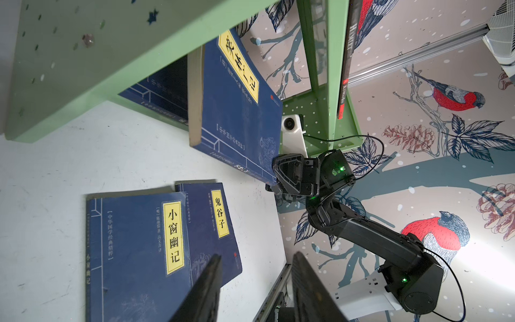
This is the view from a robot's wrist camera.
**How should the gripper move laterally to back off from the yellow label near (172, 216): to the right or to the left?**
Right.

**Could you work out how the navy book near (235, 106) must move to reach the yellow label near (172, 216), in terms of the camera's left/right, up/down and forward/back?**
Left 11.0cm / down 12.8cm / forward 11.4cm.

